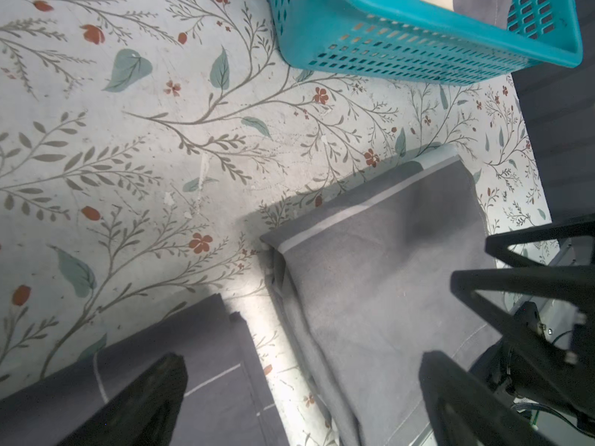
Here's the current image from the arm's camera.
[request] Is the teal basket at pixel (393, 39) still farther away than 7cm along the line the tool tip is pointing?
[reply] Yep
[request] Looking at the image, does the teal basket at pixel (393, 39) sit to the right of the end effector?
[reply] Yep
